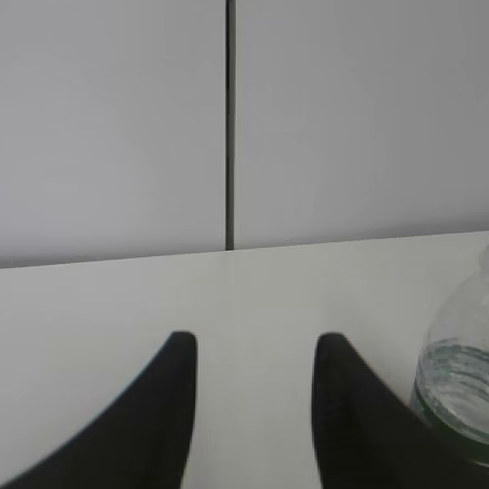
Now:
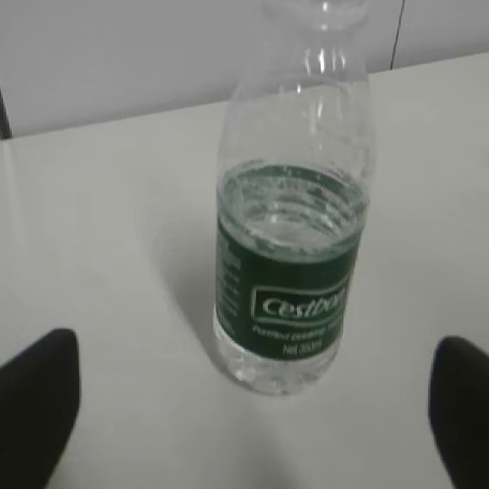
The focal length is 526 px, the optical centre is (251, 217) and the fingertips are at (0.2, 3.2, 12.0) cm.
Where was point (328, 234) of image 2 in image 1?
out of view
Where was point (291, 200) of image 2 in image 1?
[473, 376]
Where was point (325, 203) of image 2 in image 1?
out of view
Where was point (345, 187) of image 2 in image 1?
out of view
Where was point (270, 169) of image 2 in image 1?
[460, 348]
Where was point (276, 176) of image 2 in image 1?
[464, 354]
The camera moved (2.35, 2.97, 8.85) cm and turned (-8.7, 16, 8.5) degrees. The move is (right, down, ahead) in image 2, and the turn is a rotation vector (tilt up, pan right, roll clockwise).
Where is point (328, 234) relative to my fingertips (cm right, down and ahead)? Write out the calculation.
Same point in image 1: out of view, so can't triangulate
Estimated depth: about 18.4 cm
Right of the camera = (x - centre x) * depth / focal length = (328 - 251) * 18.4 / 526 = 2.7 cm
Down from the camera = (y - centre y) * depth / focal length = (234 - 217) * 18.4 / 526 = 0.6 cm
Offset = (right, down, depth) - fingertips = (2.7, 0.6, 18.4) - (0.2, 3.2, 12.0) = (2.5, -2.6, 6.4) cm
Between the fingers? no
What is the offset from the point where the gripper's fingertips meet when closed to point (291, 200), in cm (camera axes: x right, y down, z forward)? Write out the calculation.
Same point in image 1: (473, 376)
Lens distortion: small
Corrected for the turn = (473, 376) rotated by (8.7, -16, -8.5) degrees = (324, 263)
Parallax in y = 263 - 200 = 63 px
Pixels from centre = 263 - 217 = 46 px
Depth = (focal length * move down - pixels from centre * move ahead) / parallax = (526 * 2.97 - 46 * 8.85) / 63 = (1562.22 - 407.1) / 63 = 1155.12 / 63 = 18.3 cm
Right of the camera = (x - centre x) * depth / focal length = (291 - 251) * 18.3 / 526 = 1.4 cm
Down from the camera = (y - centre y) * depth / focal length = (200 - 217) * 18.3 / 526 = -0.6 cm
Offset = (right, down, depth) - fingertips = (1.4, -0.6, 18.3) - (0.2, 3.2, 12.0) = (1.2, -3.8, 6.3) cm
Between the fingers? no
